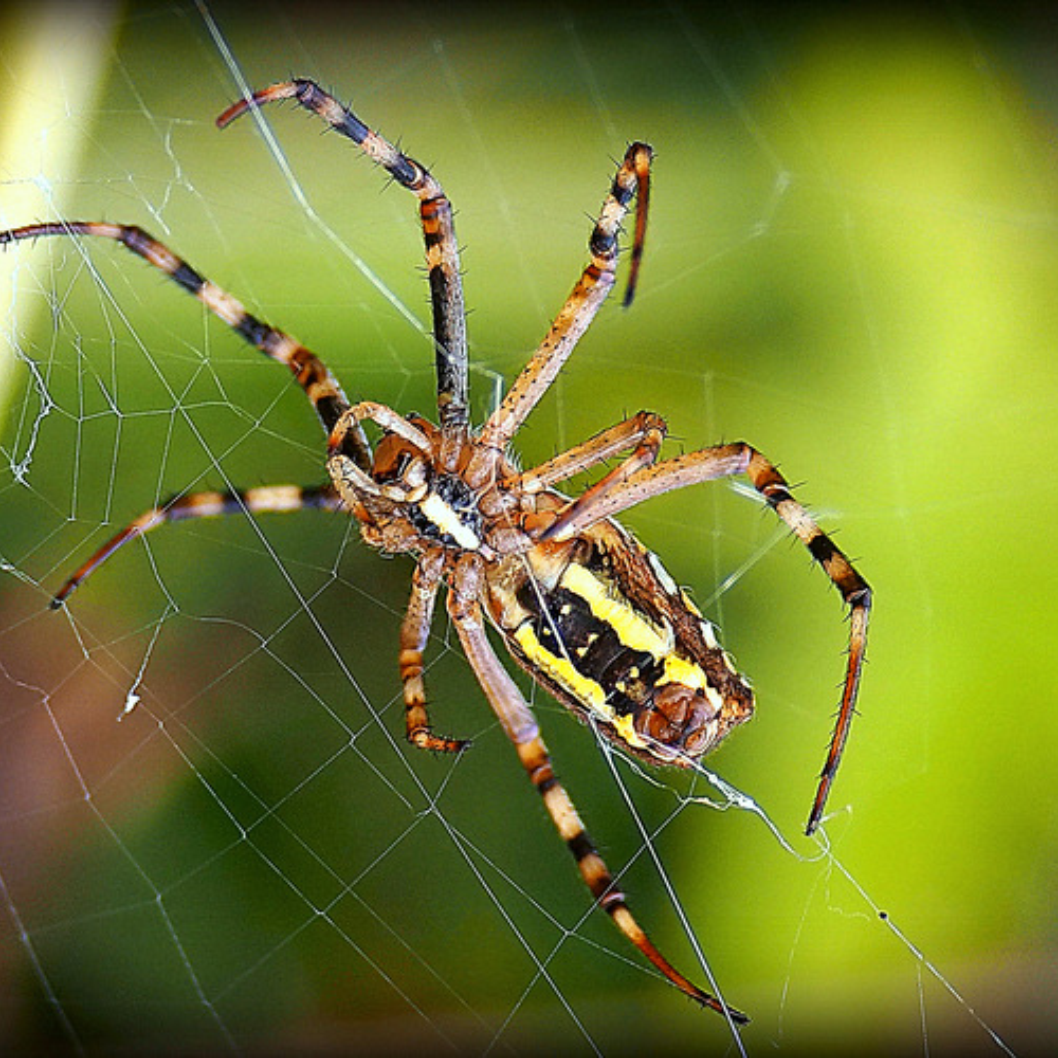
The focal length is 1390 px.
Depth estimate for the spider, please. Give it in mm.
65 mm
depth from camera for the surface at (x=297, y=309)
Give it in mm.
81 mm
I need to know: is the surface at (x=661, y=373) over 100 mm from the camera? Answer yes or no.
no
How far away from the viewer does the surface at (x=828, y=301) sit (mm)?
83 mm
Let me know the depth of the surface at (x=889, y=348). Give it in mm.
83 mm
